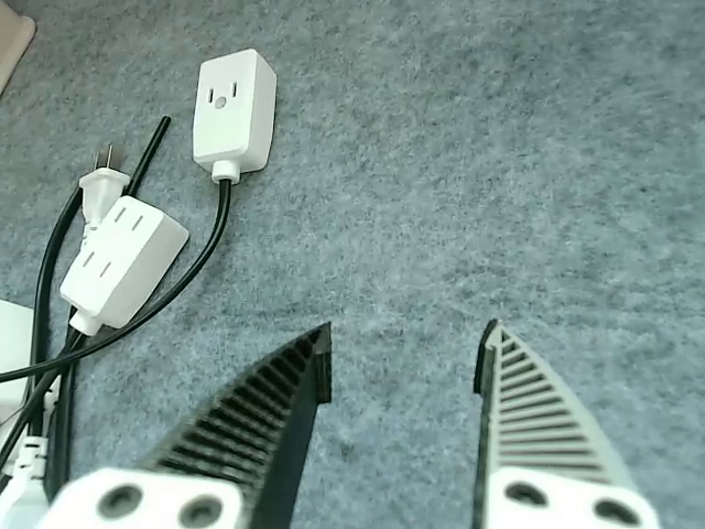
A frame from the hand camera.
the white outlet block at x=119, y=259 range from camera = 19 centimetres
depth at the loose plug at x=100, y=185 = 22 centimetres
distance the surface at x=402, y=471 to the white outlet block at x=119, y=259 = 13 centimetres
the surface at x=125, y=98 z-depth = 26 centimetres
